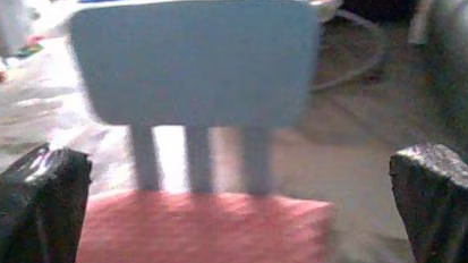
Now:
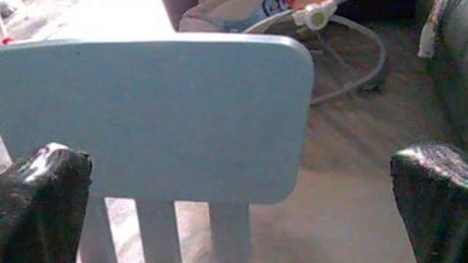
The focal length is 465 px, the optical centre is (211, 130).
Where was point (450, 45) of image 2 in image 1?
[439, 33]
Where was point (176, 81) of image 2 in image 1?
[217, 29]
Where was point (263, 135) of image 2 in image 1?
[281, 70]
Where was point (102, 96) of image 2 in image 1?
[161, 43]
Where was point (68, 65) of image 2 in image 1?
[136, 19]
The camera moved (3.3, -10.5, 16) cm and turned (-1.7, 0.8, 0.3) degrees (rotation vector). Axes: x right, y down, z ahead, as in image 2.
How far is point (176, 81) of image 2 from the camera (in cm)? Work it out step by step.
In image 1: (217, 29)
Lens distortion: small
With the camera's turn undone = (217, 29) rotated by (1.7, -0.8, -0.3) degrees = (210, 14)
Shift in y = 14 - 81 = -67 px
Pixels from centre = 14 - 130 = -116 px
Depth = (focal length * move down - pixels from centre * move ahead) / shift = (465 * (-10.5) - (-116) * 16) / (-67) = (-4882.5 - (-1856)) / (-67) = -3026.5 / (-67) = 45.2 cm
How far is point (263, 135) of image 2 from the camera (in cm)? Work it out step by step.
In image 1: (281, 70)
Lens distortion: small
With the camera's turn undone = (281, 70) rotated by (1.7, -0.8, -0.3) degrees = (274, 56)
Shift in y = 56 - 135 = -79 px
Pixels from centre = 56 - 130 = -74 px
Depth = (focal length * move down - pixels from centre * move ahead) / shift = (465 * (-10.5) - (-74) * 16) / (-79) = (-4882.5 - (-1184)) / (-79) = -3698.5 / (-79) = 46.8 cm
